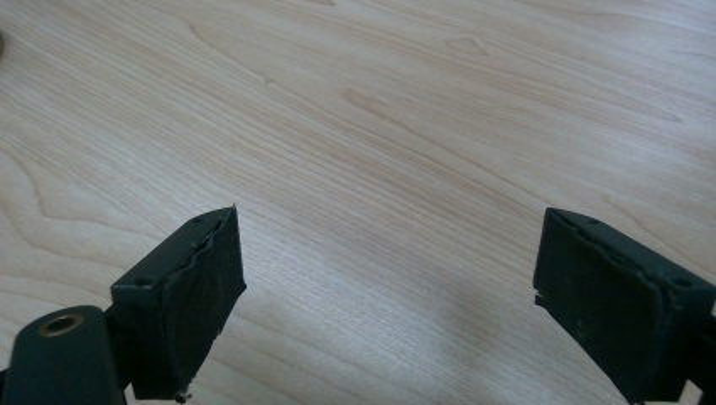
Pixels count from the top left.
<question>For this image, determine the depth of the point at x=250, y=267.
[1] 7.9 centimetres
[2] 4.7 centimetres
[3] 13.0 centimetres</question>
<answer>[3] 13.0 centimetres</answer>
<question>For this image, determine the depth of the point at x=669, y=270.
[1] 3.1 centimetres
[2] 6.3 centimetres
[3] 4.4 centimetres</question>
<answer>[2] 6.3 centimetres</answer>
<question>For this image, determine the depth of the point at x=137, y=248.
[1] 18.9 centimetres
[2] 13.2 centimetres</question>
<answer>[2] 13.2 centimetres</answer>
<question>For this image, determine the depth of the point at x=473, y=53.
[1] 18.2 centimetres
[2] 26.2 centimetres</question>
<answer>[1] 18.2 centimetres</answer>
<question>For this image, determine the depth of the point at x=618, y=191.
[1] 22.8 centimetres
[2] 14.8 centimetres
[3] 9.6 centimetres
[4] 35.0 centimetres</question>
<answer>[2] 14.8 centimetres</answer>
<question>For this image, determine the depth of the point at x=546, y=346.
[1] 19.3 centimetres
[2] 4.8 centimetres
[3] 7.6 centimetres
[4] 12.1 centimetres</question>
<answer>[4] 12.1 centimetres</answer>
